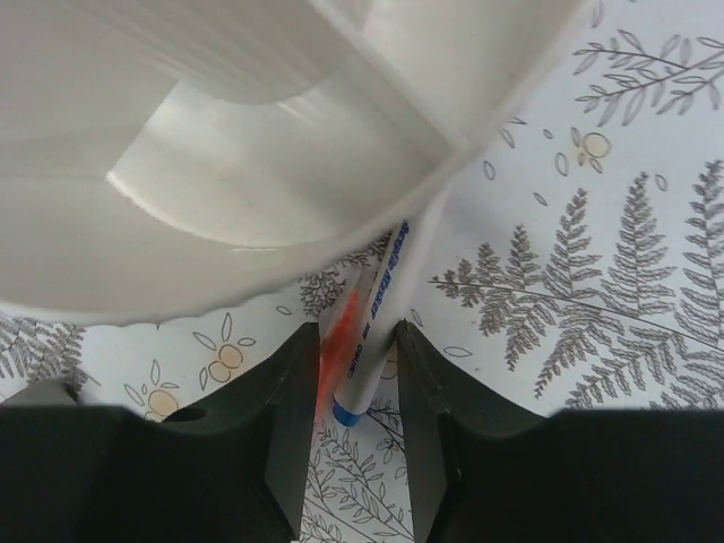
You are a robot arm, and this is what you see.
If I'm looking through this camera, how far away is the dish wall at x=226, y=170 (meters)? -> 0.152 meters
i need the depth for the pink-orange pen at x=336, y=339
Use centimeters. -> 15.4 centimeters
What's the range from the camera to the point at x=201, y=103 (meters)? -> 0.149 meters
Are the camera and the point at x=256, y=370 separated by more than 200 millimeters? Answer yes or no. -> No
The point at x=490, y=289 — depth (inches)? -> 5.7 inches
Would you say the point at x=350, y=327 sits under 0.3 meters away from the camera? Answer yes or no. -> Yes
